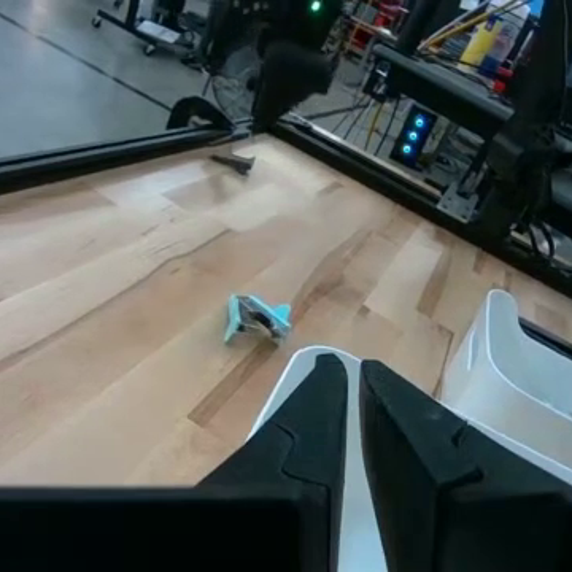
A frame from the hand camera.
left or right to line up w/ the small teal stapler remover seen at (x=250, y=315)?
Left, I think.
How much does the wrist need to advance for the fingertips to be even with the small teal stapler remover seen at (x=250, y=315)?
245 millimetres ahead.
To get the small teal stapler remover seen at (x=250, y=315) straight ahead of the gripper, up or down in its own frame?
Go down.
